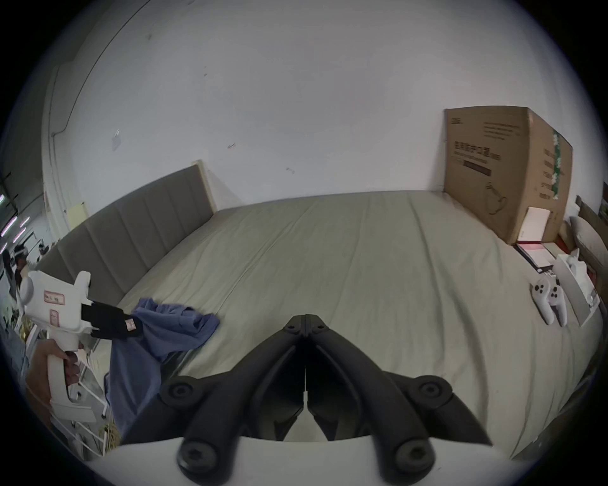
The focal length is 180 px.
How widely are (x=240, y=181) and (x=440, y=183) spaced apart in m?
1.242

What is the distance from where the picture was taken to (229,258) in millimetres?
584

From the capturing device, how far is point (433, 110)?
2.051 ft

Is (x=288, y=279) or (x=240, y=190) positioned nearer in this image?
(x=288, y=279)

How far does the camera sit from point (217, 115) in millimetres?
829

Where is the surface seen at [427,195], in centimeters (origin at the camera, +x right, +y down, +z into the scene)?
(65.9, -25.6, 79.3)

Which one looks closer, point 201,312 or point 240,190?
point 201,312

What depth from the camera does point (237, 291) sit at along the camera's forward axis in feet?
1.429

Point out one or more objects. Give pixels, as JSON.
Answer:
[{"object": "tall cardboard box", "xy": [500, 171]}]

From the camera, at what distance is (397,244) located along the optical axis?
491 mm

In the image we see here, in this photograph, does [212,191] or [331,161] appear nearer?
[331,161]

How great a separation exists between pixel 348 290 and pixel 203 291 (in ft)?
1.290

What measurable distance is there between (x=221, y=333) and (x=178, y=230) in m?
0.752

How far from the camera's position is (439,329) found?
0.807 ft

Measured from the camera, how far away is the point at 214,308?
39.2 cm

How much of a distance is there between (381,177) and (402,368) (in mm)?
940

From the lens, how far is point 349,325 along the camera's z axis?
30.9cm

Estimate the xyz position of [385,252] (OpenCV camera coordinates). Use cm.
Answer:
(22.8, 2.5, 47.2)
